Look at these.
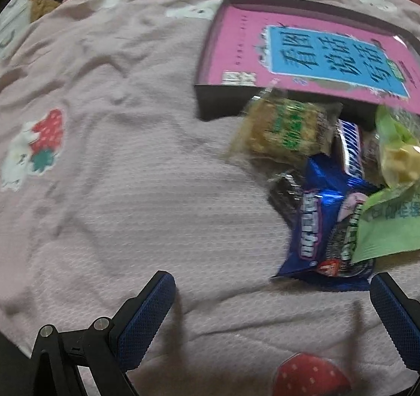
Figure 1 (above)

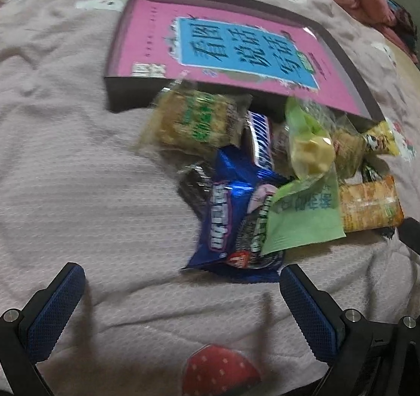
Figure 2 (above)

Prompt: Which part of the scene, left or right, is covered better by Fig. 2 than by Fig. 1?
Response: Right

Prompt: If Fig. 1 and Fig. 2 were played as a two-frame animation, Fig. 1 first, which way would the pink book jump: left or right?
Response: Left

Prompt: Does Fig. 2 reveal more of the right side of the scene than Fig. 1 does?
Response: Yes

